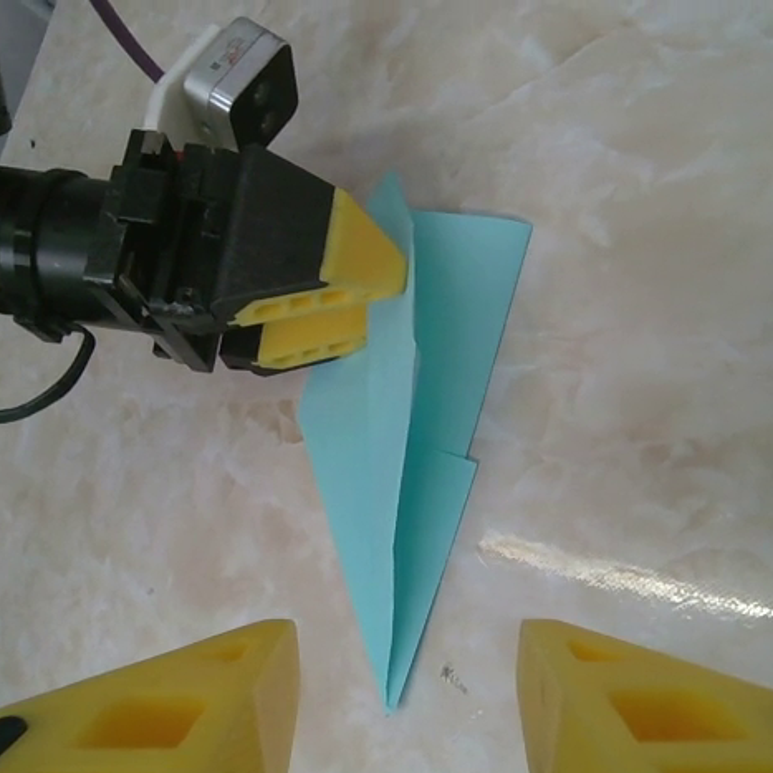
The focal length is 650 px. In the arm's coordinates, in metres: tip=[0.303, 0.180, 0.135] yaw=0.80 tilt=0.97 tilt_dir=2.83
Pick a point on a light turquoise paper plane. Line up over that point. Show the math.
Light turquoise paper plane: pixel (389, 412)
Spot straight below the gripper: (640, 656)
Offset right in the picture ≈ -0.085 m
Offset up in the picture ≈ 0.092 m
Picture right, in the arm's axes = (cos(yaw), sin(yaw)) = (cos(0.80), sin(0.80)) = (0.697, 0.717)
Picture up, in the arm's axes = (-sin(yaw), cos(yaw)) = (-0.717, 0.697)
Move = offset right * picture right + offset up * picture up = -0.085 * (0.697, 0.717) + 0.092 * (-0.717, 0.697) = (-0.125, 0.003) m
Target = tip + move = (0.303, 0.180) + (-0.125, 0.003) = (0.178, 0.183) m
Length of the move = sqrt((-0.125)^2 + 0.003^2) = 0.125 m
Lined up before the move (within 0.02 m)? 0.125 >= 0.02, so no
